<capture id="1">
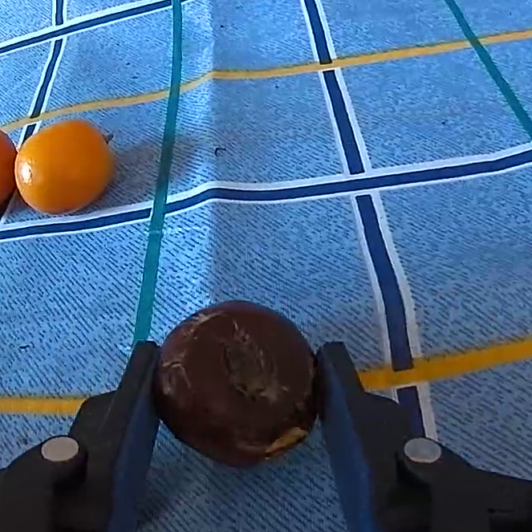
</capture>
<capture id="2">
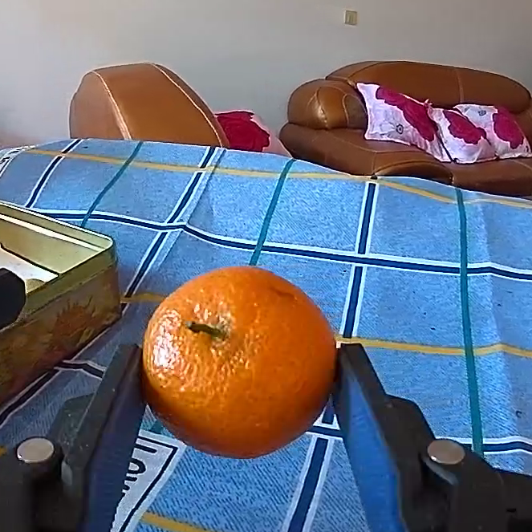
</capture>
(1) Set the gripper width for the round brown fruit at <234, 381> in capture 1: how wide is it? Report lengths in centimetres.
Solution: about 3.5 centimetres
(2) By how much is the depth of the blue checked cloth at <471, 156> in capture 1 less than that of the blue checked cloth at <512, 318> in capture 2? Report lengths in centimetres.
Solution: 11.8 centimetres
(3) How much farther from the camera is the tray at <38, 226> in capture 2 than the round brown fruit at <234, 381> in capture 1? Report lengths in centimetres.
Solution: 25.0 centimetres
